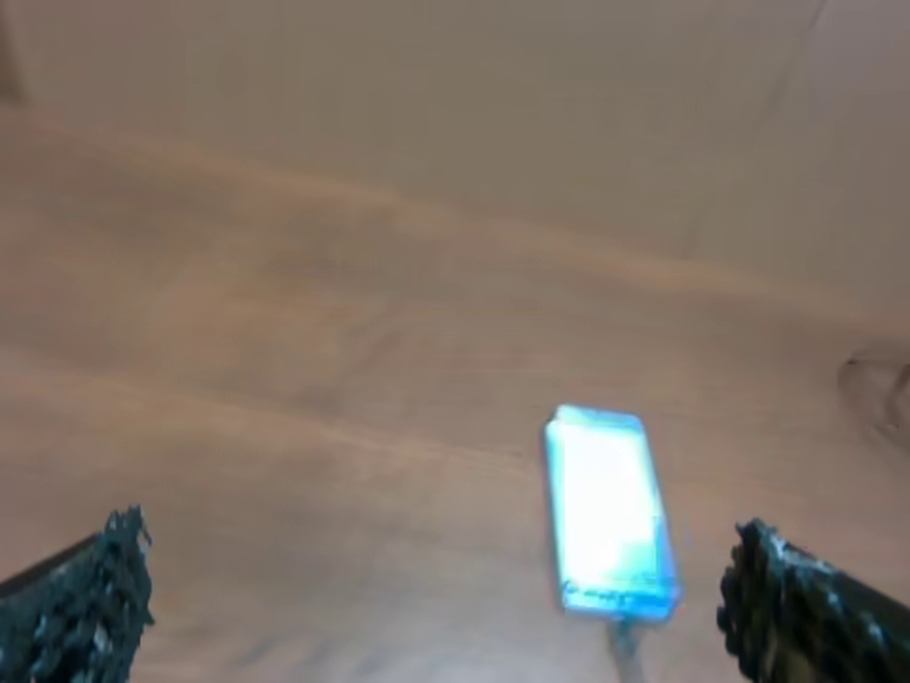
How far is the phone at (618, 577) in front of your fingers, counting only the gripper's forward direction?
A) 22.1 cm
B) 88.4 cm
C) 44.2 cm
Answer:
A) 22.1 cm
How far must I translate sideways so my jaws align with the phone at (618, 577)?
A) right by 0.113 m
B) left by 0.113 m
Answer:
A) right by 0.113 m
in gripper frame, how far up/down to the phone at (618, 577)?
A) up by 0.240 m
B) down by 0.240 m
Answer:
B) down by 0.240 m
